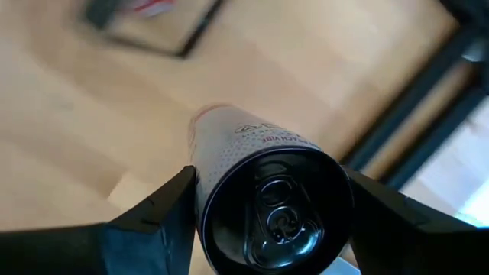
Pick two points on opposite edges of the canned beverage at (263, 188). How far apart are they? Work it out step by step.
True size: about 5.4 cm
Endpoints: (196, 189), (349, 188)
Apparent size = sqrt((349 - 196)^2 + (189 - 188)^2) = 153 px
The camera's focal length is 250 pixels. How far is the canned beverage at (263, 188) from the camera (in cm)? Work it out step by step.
Depth = focal length * true size / apparent size = 250 * 5.4 / 153 = 8.8 cm
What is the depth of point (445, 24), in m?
0.263
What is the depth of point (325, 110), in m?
0.277
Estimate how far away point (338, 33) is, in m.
0.257
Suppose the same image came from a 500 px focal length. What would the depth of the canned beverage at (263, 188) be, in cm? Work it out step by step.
Depth = focal length * true size / apparent size = 500 * 5.4 / 153 = 17.6 cm
